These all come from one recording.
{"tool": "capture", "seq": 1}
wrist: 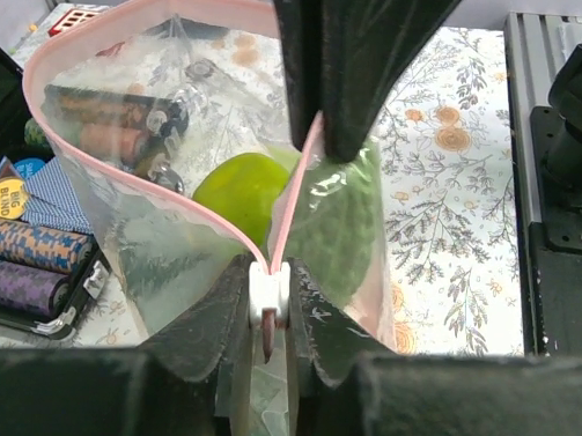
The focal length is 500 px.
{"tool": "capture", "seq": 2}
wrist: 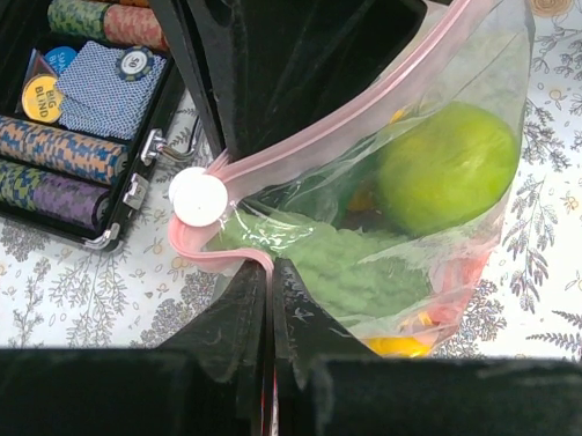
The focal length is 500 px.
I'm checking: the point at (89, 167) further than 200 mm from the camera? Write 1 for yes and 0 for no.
1
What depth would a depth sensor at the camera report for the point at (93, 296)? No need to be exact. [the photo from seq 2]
about 450 mm
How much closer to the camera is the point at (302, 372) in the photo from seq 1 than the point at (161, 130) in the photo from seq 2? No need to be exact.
389 mm
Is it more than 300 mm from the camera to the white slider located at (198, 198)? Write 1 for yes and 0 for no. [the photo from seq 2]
0
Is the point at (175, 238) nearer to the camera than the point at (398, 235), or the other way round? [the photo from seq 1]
the point at (175, 238)
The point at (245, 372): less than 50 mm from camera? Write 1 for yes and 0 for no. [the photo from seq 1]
0
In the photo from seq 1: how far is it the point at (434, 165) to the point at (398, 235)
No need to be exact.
about 105 mm
